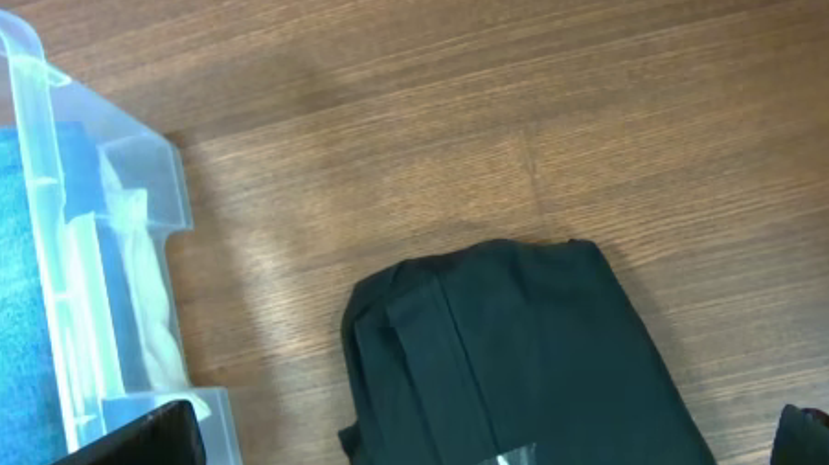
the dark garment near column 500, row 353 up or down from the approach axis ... down
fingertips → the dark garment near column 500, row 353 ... 22cm
